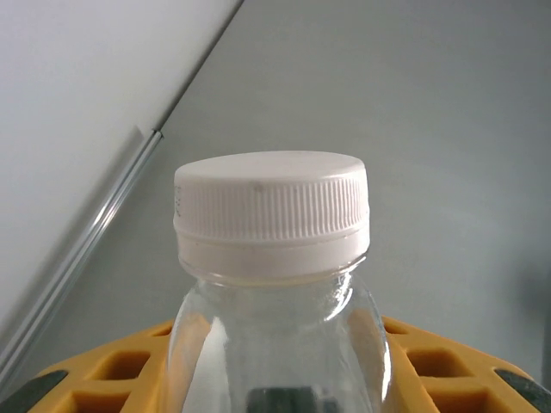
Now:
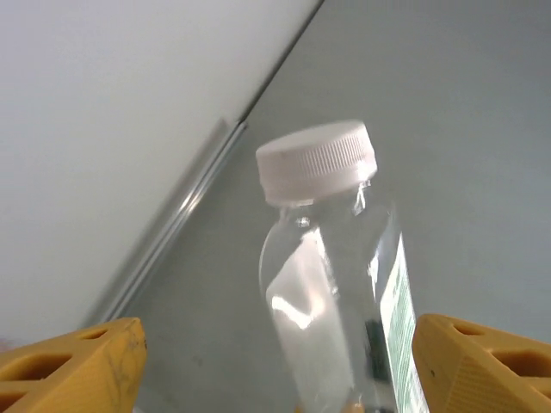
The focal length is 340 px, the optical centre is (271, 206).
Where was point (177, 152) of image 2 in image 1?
[83, 165]
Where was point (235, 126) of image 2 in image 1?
[150, 134]
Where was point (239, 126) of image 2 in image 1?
[155, 134]
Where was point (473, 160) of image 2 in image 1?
[384, 163]
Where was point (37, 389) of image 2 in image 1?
on the gripper
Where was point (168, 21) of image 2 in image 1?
[60, 19]
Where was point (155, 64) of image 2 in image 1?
[47, 67]
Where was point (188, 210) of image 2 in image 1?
[102, 227]
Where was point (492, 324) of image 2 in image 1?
[409, 316]
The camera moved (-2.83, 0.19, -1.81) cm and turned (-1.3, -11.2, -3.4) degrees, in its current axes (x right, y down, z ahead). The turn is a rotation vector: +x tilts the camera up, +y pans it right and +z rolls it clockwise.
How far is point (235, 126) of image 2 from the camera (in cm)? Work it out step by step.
Same point in image 1: (150, 134)
Lens distortion: small
Without the rotation = (150, 134) rotated by (1.3, 11.2, 3.4) degrees = (225, 125)
Disparity in x = 225 − 235 = -10 px
Pixels from centre = 225 − 271 = -46 px
Depth = (focal length × move right − pixels from centre × move ahead) / disparity = (340 × (-2.83) − (-46) × (-1.81)) / (-10) = (-962.2 − 83.26) / (-10) = -1045.46 / (-10) = 104.5 cm
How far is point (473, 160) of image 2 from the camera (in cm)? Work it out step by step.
Same point in image 1: (384, 163)
Lens distortion: small
Without the rotation = (384, 163) rotated by (1.3, 11.2, 3.4) degrees = (467, 160)
Disparity in x = 467 − 473 = -6 px, too small to triangulate
Depth ≈ 85.9 cm
